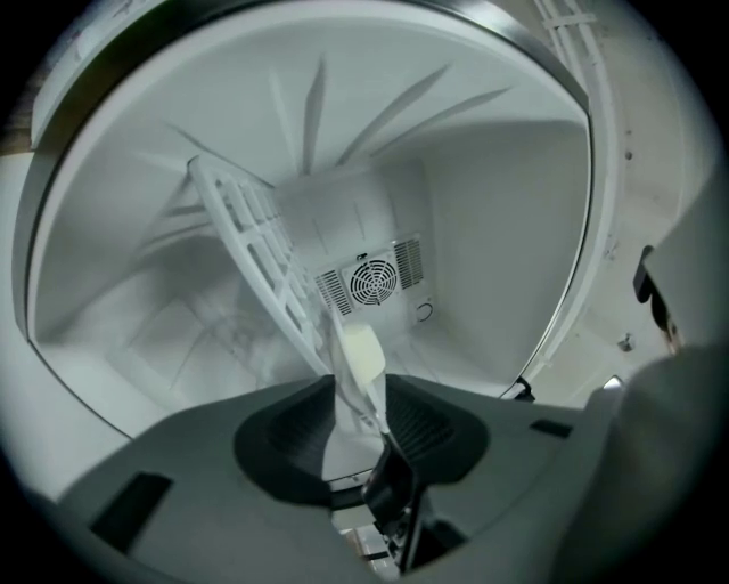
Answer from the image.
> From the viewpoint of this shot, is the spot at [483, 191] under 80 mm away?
no
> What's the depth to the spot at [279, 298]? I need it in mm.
around 80 mm
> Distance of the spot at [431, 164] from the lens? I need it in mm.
around 204 mm
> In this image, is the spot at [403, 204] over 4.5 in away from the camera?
yes
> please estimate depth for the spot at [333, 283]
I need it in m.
around 0.262 m
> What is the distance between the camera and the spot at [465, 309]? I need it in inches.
around 11.0 in
